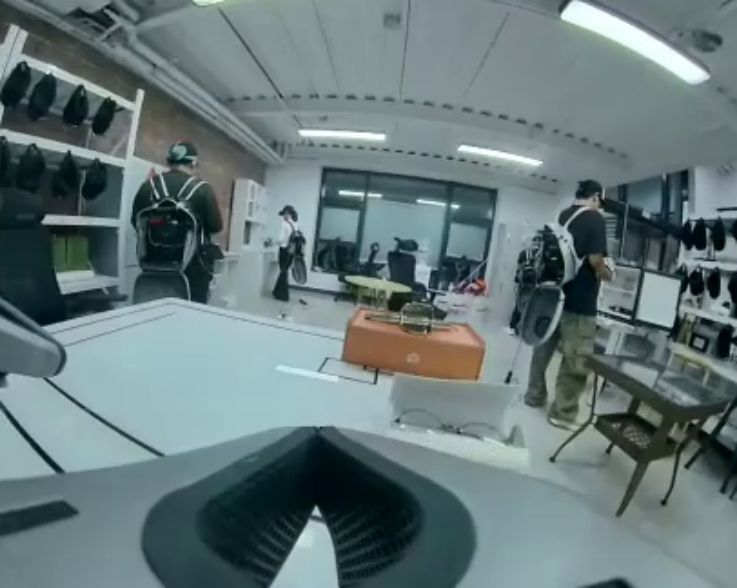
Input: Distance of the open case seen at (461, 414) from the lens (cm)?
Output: 33 centimetres
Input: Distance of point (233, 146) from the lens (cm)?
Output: 369 centimetres
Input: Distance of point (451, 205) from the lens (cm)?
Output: 491 centimetres
